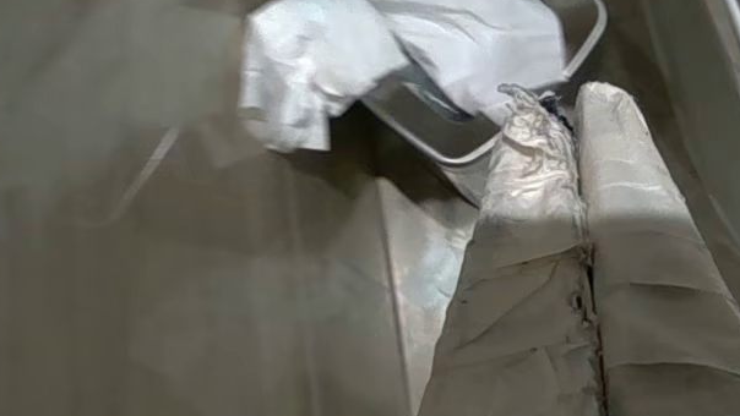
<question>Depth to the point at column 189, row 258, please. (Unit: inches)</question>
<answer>The point at column 189, row 258 sits about 16.0 in away.</answer>
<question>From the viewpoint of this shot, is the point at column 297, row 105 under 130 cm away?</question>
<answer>Yep</answer>
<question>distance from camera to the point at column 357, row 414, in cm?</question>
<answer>Roughly 64.4 cm from the viewpoint.</answer>
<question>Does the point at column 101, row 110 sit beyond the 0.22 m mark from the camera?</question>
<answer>Yep</answer>
